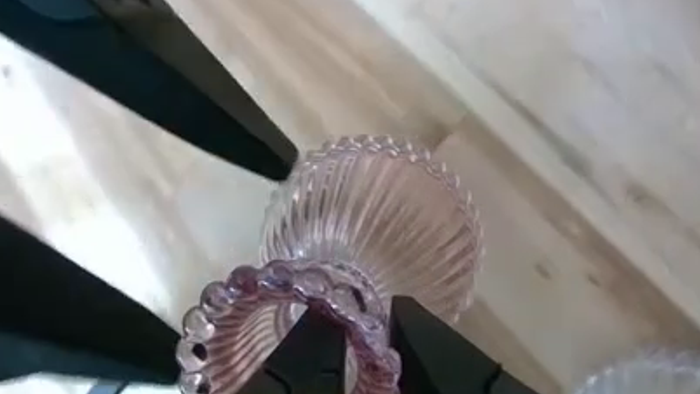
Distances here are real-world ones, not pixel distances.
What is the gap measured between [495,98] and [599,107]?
3.5 cm

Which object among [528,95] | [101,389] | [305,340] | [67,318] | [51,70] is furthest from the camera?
[51,70]

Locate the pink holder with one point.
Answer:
(370, 234)

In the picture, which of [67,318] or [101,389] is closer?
[67,318]

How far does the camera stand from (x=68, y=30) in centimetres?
9.1

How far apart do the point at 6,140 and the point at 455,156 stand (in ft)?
1.20

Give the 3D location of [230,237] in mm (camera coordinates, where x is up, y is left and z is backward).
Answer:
(-21, 60, -278)

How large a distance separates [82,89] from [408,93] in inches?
9.48

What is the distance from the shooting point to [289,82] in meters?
0.26

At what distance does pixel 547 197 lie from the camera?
195 mm

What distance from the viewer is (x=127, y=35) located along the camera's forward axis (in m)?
0.09

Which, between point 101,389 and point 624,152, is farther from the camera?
point 101,389

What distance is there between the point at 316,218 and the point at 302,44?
0.15 meters

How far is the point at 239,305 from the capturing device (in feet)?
0.35

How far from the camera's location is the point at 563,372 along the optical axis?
18.9 centimetres

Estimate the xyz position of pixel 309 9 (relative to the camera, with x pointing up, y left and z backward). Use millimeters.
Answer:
(84, 19, -259)

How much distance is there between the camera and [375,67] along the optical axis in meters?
0.24

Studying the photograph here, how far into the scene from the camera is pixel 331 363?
7.3 cm
